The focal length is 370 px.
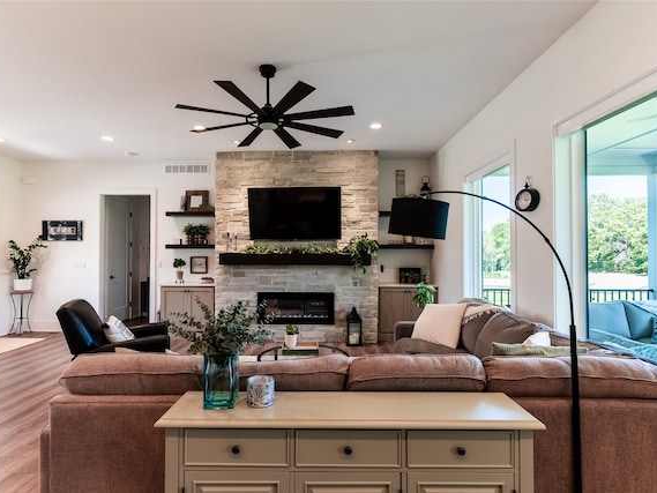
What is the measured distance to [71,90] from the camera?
341 cm

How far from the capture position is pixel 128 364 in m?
1.66

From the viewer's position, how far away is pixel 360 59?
294cm

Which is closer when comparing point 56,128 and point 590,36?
point 590,36

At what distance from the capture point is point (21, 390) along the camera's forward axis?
138 inches

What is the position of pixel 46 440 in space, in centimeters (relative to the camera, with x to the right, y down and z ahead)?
(-127, 87, 162)

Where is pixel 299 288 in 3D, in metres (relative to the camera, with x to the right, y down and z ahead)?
(-0.44, 0.63, 5.59)

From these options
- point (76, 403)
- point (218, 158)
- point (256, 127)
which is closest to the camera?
point (76, 403)

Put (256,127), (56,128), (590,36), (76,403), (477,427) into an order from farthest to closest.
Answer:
(56,128), (256,127), (590,36), (76,403), (477,427)

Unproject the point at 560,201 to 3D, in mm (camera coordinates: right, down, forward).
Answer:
(1727, -336, 2792)

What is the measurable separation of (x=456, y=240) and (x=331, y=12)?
11.3 feet

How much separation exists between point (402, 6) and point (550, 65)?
4.38 ft

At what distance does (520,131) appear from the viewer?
129 inches

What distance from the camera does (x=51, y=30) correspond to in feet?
8.12

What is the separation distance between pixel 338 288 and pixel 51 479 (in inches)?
167

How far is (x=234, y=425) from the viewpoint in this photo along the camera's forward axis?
4.43 feet

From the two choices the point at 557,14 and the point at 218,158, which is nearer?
the point at 557,14

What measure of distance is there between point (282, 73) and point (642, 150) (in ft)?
8.76

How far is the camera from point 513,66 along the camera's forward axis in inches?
123

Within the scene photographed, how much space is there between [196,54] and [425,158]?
4.21m

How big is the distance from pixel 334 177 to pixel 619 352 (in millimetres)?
4210

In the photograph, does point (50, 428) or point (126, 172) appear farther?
point (126, 172)

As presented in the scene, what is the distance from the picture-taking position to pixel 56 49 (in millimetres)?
2699
